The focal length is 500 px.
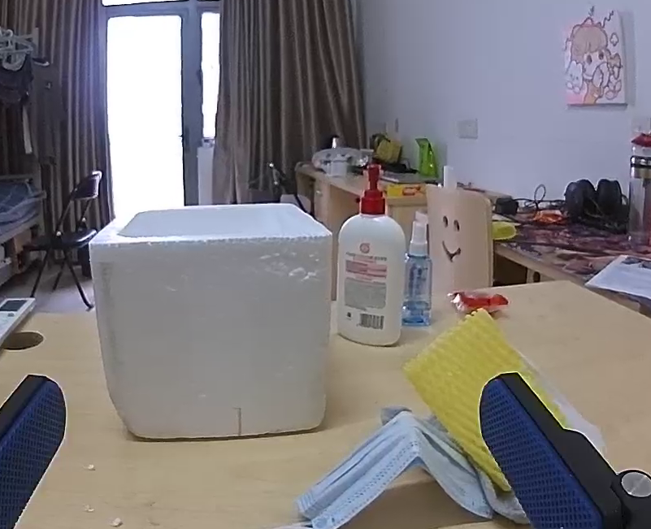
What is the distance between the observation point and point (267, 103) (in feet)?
11.67

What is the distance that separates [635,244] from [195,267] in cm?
111.9

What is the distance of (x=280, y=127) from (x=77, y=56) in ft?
5.43

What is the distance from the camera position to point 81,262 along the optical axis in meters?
3.11

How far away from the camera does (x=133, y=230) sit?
41.2 cm

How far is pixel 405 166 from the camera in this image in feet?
9.62

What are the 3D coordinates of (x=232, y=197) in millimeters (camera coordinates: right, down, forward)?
(-680, -495, 3624)

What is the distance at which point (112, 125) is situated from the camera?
3510mm

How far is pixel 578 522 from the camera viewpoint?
6.9cm

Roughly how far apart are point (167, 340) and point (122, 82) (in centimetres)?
373.0

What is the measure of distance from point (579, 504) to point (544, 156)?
6.075 ft

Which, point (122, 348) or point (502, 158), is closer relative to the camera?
point (122, 348)

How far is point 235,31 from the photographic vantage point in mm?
3391

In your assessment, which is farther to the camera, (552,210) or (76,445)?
(552,210)

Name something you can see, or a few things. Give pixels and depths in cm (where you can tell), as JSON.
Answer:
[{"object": "white foam box", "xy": [215, 317], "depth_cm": 34.3}, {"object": "small spray bottle", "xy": [418, 276], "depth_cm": 60.5}, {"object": "lotion pump bottle", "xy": [371, 272], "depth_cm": 53.4}, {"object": "red packet", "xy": [479, 301]}, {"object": "yellow sleeve", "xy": [463, 382], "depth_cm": 29.5}]

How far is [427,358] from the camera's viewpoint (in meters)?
0.30

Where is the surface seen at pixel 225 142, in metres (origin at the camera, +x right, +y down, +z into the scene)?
(-0.730, -0.897, 3.562)

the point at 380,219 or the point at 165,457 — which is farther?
the point at 380,219
